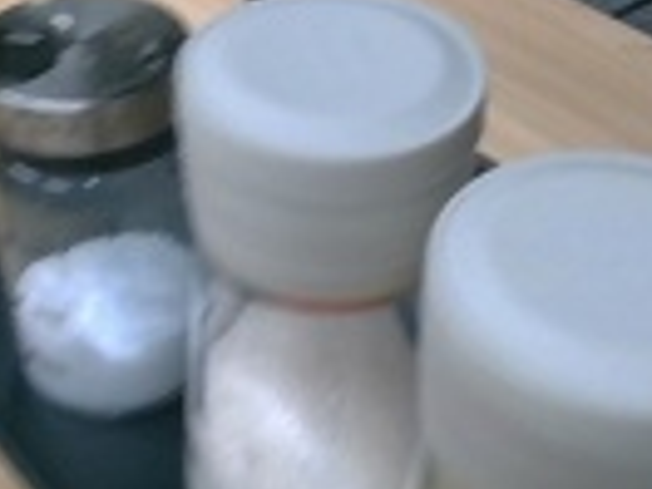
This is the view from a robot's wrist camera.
Question: For this image, determine the depth of the white jar at x=323, y=274. Tell me briefly.
Answer: Somewhere near 171 mm.

Question: Work out how far the point at x=600, y=244 is from the camera's viewpoint. Tell me briefly.
Answer: 138 mm or so.

Question: depth check: the yellowish jar at x=595, y=466 vs the point at x=318, y=363, which is farther
Tell me briefly.
Answer: the point at x=318, y=363

